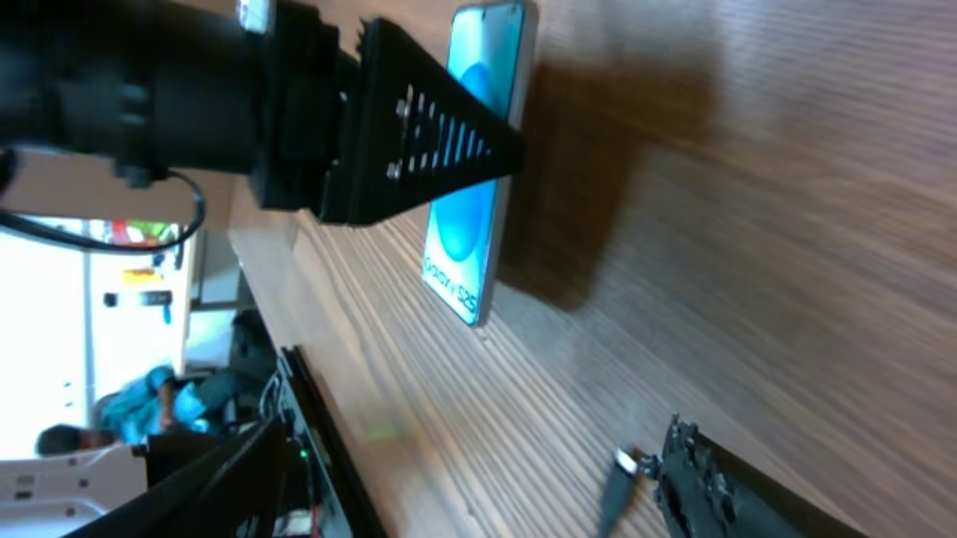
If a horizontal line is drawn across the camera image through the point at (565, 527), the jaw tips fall above it.
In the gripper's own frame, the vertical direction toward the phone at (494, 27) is up.
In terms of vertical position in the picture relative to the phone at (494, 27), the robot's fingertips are further down.
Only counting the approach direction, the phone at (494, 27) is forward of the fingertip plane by 15.6 cm.
